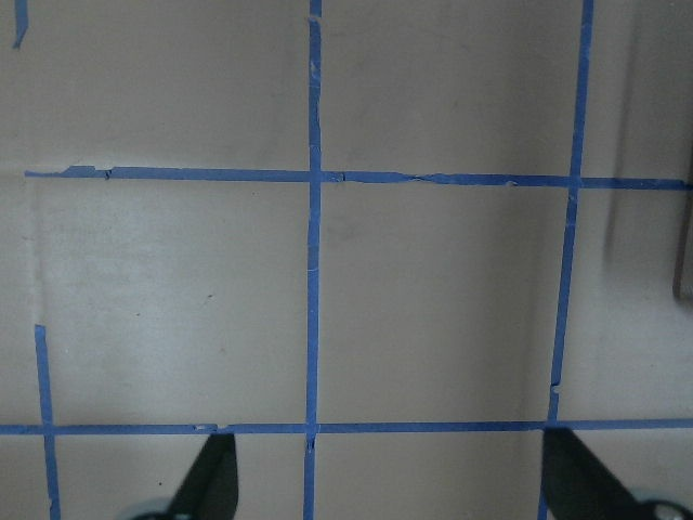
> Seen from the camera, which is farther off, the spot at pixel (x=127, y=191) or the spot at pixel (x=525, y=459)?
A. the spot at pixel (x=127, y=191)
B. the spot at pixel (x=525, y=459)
B. the spot at pixel (x=525, y=459)
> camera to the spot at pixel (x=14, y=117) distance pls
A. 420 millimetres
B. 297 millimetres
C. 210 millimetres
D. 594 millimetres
A. 420 millimetres
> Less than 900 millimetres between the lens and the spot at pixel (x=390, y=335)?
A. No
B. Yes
B. Yes
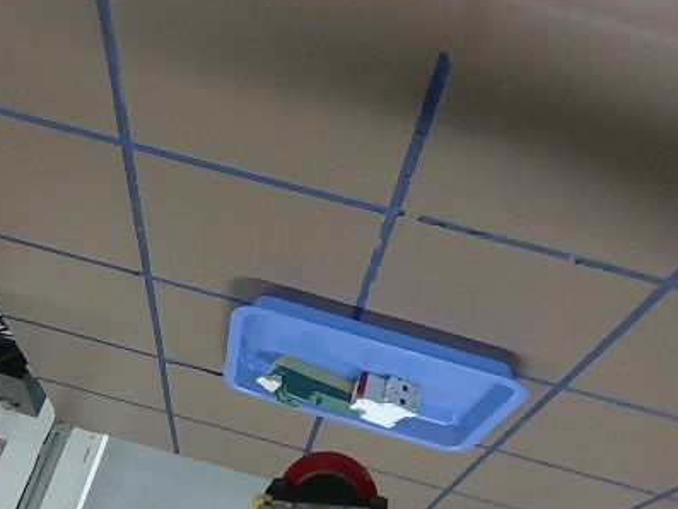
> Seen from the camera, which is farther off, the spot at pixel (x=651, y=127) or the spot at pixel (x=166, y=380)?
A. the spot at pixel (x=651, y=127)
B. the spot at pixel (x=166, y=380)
B. the spot at pixel (x=166, y=380)
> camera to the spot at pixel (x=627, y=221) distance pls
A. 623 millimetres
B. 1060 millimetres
A. 623 millimetres
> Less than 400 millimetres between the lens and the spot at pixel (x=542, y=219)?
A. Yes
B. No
B. No
